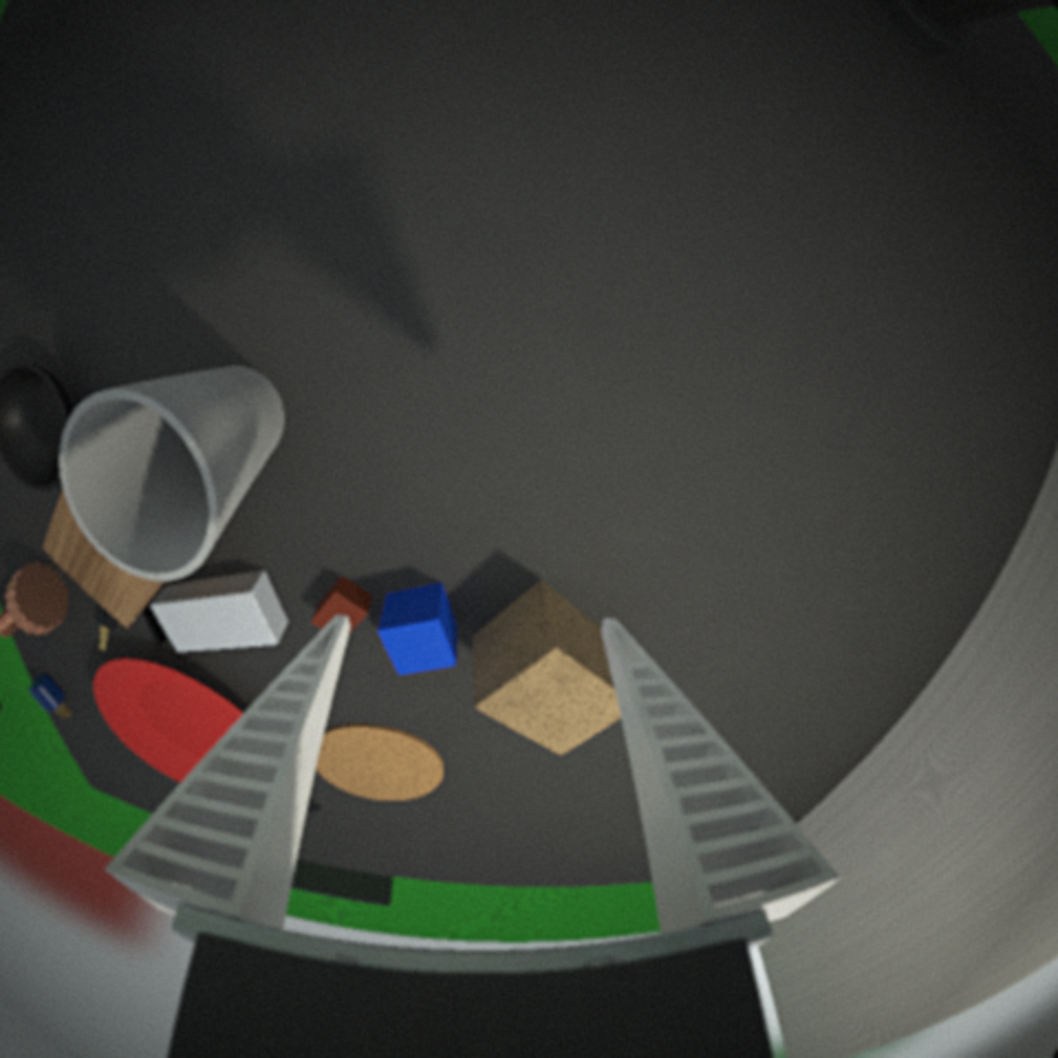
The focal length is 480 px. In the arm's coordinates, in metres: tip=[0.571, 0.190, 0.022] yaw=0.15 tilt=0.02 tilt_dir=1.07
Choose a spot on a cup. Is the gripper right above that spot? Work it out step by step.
Cup: pixel (155, 470)
Going straight down, the gripper lands at: (473, 473)
Error right in the picture ≈ -0.138 m
Error up in the picture ≈ 0.021 m
Picture right, in the arm's axes = (cos(yaw), sin(yaw)) = (cos(0.15), sin(0.15)) = (0.989, 0.149)
Picture up, in the arm's axes = (-sin(yaw), cos(yaw)) = (-0.149, 0.989)
Move = error right × picture right + error up × picture up = -0.138 × (0.989, 0.149) + 0.021 × (-0.149, 0.989) = (-0.140, 0.000) m
Goal = tip + move = (0.571, 0.190) + (-0.140, 0.000) = (0.431, 0.190) m
Length of the move = √((-0.140)² + 0.000²) = 0.140 m
Lined up (within 0.02 m)? 0.140 ≥ 0.02, so no
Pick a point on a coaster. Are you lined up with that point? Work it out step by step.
Coaster: pixel (378, 761)
Going straight down, the gripper lands at: (473, 473)
Error right in the picture ≈ -0.070 m
Error up in the picture ≈ -0.227 m
Picture right, in the arm's axes = (cos(yaw), sin(yaw)) = (cos(0.15), sin(0.15)) = (0.989, 0.149)
Picture up, in the arm's axes = (-sin(yaw), cos(yaw)) = (-0.149, 0.989)
Move = error right × picture right + error up × picture up = -0.070 × (0.989, 0.149) + (-0.227) × (-0.149, 0.989) = (-0.035, -0.235) m
Goal = tip + move = (0.571, 0.190) + (-0.035, -0.235) = (0.536, -0.045) m
Length of the move = √((-0.035)² + (-0.235)²) = 0.238 m
Lined up (within 0.02 m)? 0.238 ≥ 0.02, so no
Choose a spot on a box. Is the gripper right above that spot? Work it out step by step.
Box: pixel (545, 671)
Going straight down, the gripper lands at: (473, 473)
Error right in the picture ≈ 0.033 m
Error up in the picture ≈ -0.074 m
Picture right, in the arm's axes = (cos(yaw), sin(yaw)) = (cos(0.15), sin(0.15)) = (0.989, 0.149)
Picture up, in the arm's axes = (-sin(yaw), cos(yaw)) = (-0.149, 0.989)
Move = error right × picture right + error up × picture up = 0.033 × (0.989, 0.149) + (-0.074) × (-0.149, 0.989) = (0.044, -0.068) m
Goal = tip + move = (0.571, 0.190) + (0.044, -0.068) = (0.615, 0.122) m
Length of the move = √(0.044² + (-0.068)²) = 0.081 m
Lined up (within 0.02 m)? 0.081 ≥ 0.02, so no
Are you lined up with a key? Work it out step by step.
Key: pixel (104, 624)
Going straight down, the gripper lands at: (473, 473)
Error right in the picture ≈ -0.265 m
Error up in the picture ≈ -0.110 m
Picture right, in the arm's axes = (cos(yaw), sin(yaw)) = (cos(0.15), sin(0.15)) = (0.989, 0.149)
Picture up, in the arm's axes = (-sin(yaw), cos(yaw)) = (-0.149, 0.989)
Move = error right × picture right + error up × picture up = -0.265 × (0.989, 0.149) + (-0.110) × (-0.149, 0.989) = (-0.246, -0.148) m
Goal = tip + move = (0.571, 0.190) + (-0.246, -0.148) = (0.325, 0.042) m
Length of the move = √((-0.246)² + (-0.148)²) = 0.287 m
Lined up (within 0.02 m)? 0.287 ≥ 0.02, so no
